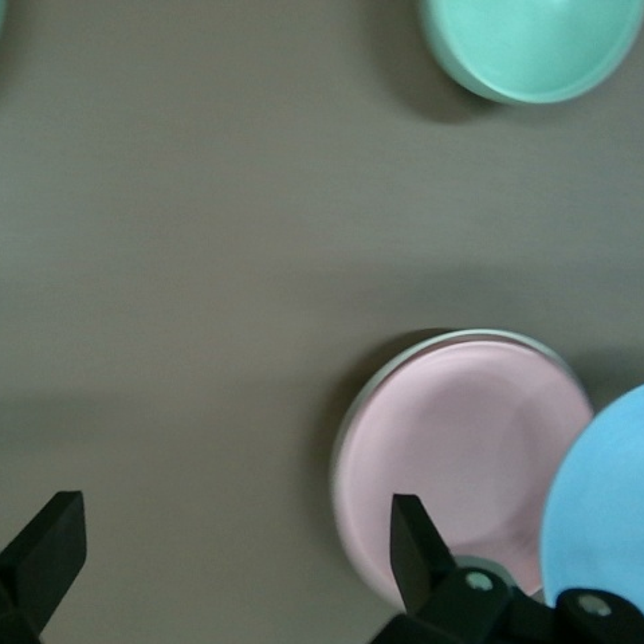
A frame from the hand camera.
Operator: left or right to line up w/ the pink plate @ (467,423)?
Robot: right
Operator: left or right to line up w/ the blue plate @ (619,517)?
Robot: right
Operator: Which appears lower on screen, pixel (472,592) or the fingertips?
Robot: pixel (472,592)
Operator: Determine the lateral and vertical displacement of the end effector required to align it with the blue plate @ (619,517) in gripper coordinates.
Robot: 23.5 centimeters right, then 7.4 centimeters down
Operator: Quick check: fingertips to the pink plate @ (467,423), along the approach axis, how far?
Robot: 19.8 centimeters
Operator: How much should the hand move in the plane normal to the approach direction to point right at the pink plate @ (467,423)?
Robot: 14.8 centimeters right, then 2.2 centimeters down
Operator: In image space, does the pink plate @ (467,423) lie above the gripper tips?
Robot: yes
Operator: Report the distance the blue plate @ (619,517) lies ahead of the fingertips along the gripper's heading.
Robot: 16.3 centimeters
